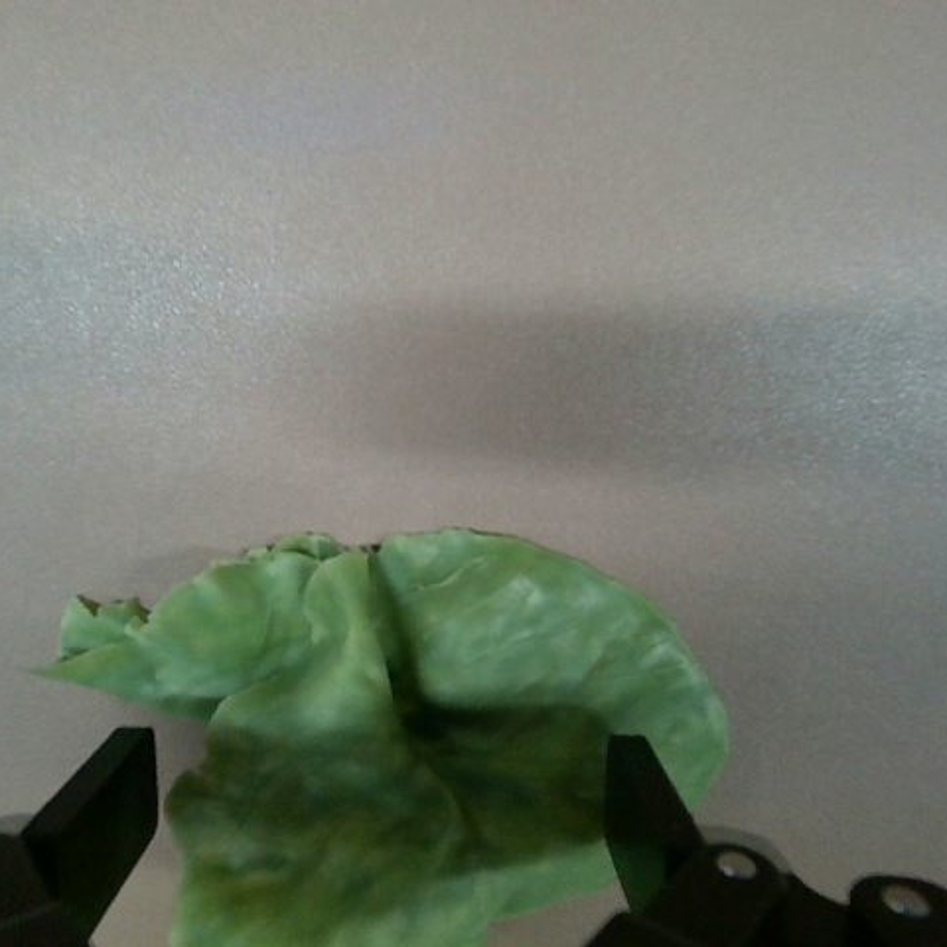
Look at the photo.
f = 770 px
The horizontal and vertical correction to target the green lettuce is one centimetre right and two centimetres up.
